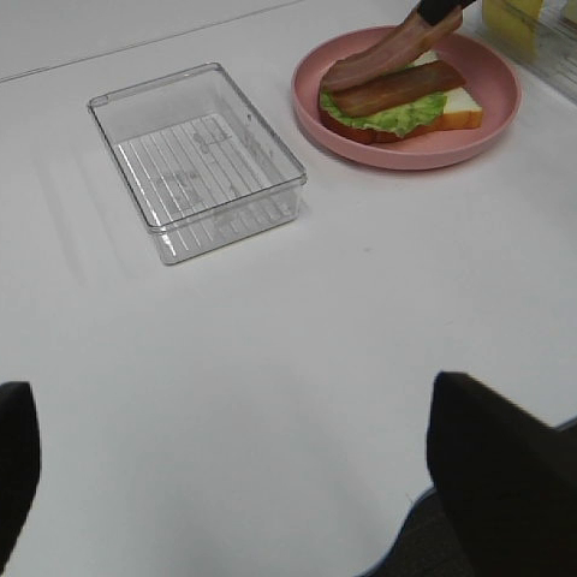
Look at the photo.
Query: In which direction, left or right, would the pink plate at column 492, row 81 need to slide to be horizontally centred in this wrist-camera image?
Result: Left
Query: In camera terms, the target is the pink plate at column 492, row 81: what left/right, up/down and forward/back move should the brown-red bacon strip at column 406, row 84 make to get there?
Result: 3.5 in to the right, 0.3 in up, 0.8 in forward
